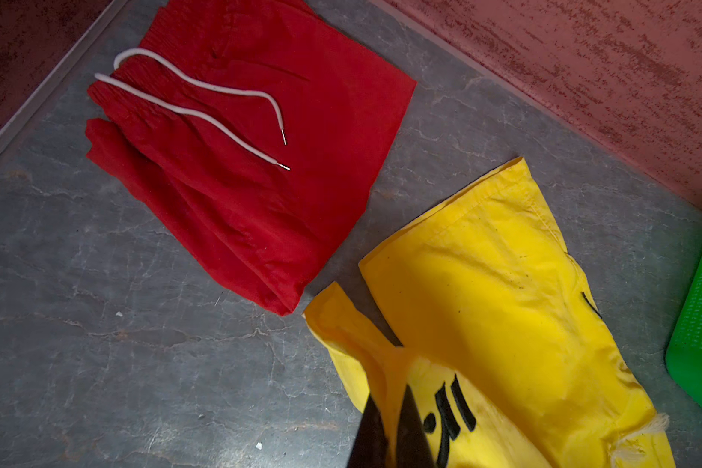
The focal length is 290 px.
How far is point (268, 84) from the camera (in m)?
0.331
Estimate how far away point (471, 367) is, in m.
0.374
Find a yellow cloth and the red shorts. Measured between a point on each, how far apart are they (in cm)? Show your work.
Yellow cloth: pixel (479, 287), depth ≈ 39.6 cm
Red shorts: pixel (262, 222), depth ≈ 29.4 cm
Gap across the image ≈ 26.4 cm
Depth gap = 39.6 - 29.4 = 10.2 cm
Distance = √(gap across the image² + depth gap²) = √(26.4² + 10.2²) = 28.3 cm
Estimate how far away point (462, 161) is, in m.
0.431
